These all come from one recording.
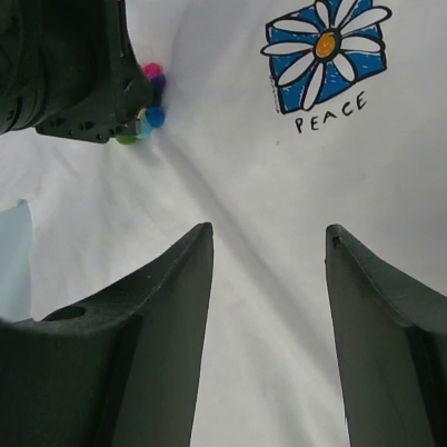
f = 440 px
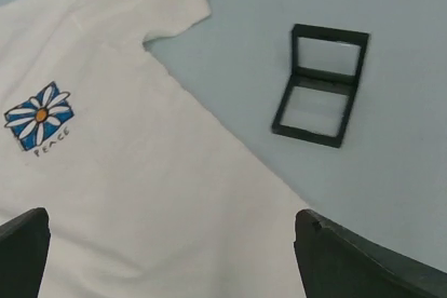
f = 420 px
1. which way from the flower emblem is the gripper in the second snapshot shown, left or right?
right
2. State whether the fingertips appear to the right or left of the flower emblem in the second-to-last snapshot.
left
